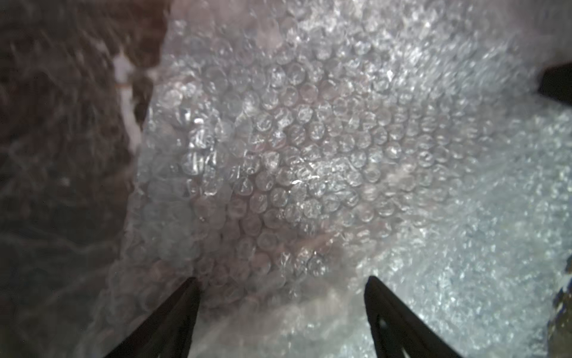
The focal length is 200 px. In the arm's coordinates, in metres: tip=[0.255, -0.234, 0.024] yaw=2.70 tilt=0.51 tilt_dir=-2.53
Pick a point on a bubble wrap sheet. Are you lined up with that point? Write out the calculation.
Bubble wrap sheet: pixel (356, 144)
Spot straight below the gripper: (274, 272)
Offset right in the image: about 0.048 m
Offset up in the image: about 0.065 m
Image right, in the arm's axes = (cos(yaw), sin(yaw)) = (cos(2.70), sin(2.70)) = (-0.904, 0.427)
Image up, in the arm's axes = (-sin(yaw), cos(yaw)) = (-0.427, -0.904)
Move = offset right * image right + offset up * image up = 0.048 * (-0.904, 0.427) + 0.065 * (-0.427, -0.904) = (-0.071, -0.038) m
New position = tip + move = (0.255, -0.234) + (-0.071, -0.038) = (0.184, -0.272) m
Distance to move = sqrt((-0.071)^2 + (-0.038)^2) = 0.081 m
Lined up (within 0.02 m)? 0.081 >= 0.02, so no
